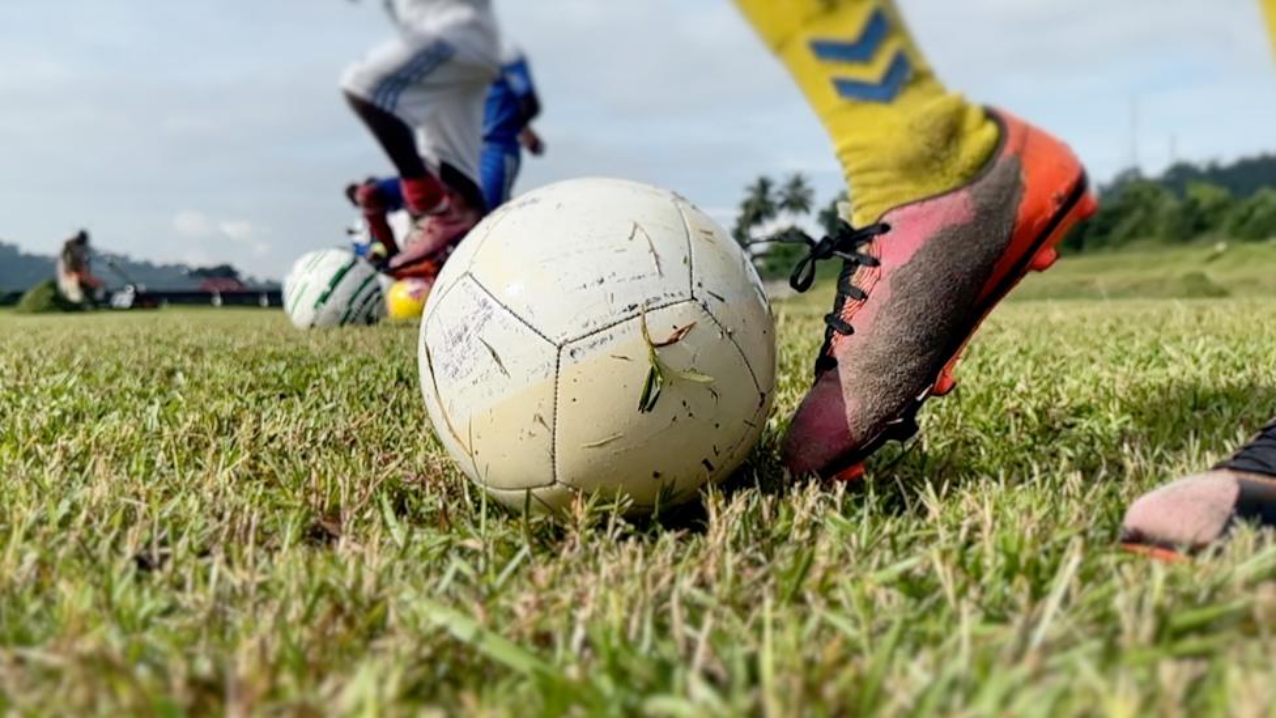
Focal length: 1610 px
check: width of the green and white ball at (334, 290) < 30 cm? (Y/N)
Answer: Y
